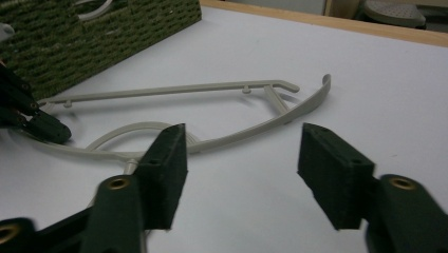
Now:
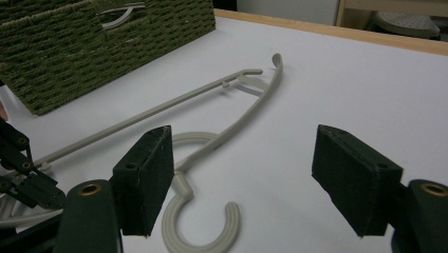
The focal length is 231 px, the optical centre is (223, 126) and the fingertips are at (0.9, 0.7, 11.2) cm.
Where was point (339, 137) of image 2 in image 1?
[321, 135]
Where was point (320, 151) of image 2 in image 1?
[304, 148]
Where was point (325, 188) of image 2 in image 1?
[309, 184]
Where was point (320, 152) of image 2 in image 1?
[304, 149]
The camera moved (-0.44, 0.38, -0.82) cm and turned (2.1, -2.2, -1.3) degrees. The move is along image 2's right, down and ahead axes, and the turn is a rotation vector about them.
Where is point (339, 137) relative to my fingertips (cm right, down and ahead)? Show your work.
Same point in image 1: (321, 135)
Lens distortion: small
Corrected for the turn = (321, 135) rotated by (-2.1, 2.2, 1.3) degrees = (332, 146)
Parallax in y = 146 - 137 = 9 px, too small to triangulate
Depth ≈ 8.7 cm
Right of the camera = (x - centre x) · depth / focal length = (339 - 223) · 8.7 / 231 = 4.4 cm
Down from the camera = (y - centre y) · depth / focal length = (137 - 126) · 8.7 / 231 = 0.4 cm
Offset = (right, down, depth) - fingertips = (4.4, 0.4, 8.7) - (0.9, 0.7, 11.2) = (3.5, -0.3, -2.5) cm
Would the fingertips close on that exact spot? maybe
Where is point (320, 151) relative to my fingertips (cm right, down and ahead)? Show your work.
Same point in image 1: (304, 148)
Lens distortion: small
Corrected for the turn = (304, 148) rotated by (-2.1, 2.2, 1.3) degrees = (314, 159)
Parallax in y = 159 - 151 = 8 px, too small to triangulate
Depth ≈ 9.6 cm
Right of the camera = (x - centre x) · depth / focal length = (320 - 223) · 9.6 / 231 = 4.0 cm
Down from the camera = (y - centre y) · depth / focal length = (151 - 126) · 9.6 / 231 = 1.0 cm
Offset = (right, down, depth) - fingertips = (4.0, 1.0, 9.6) - (0.9, 0.7, 11.2) = (3.1, 0.3, -1.6) cm
Would the fingertips close on that exact spot? maybe
